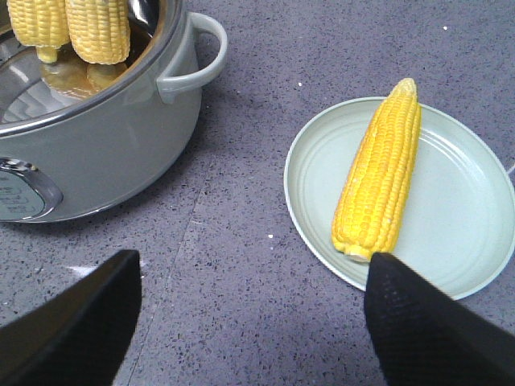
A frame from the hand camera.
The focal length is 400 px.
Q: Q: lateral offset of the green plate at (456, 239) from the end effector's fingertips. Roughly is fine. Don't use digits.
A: Seventeen centimetres to the right
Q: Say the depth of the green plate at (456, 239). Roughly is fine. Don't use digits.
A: Thirty-four centimetres
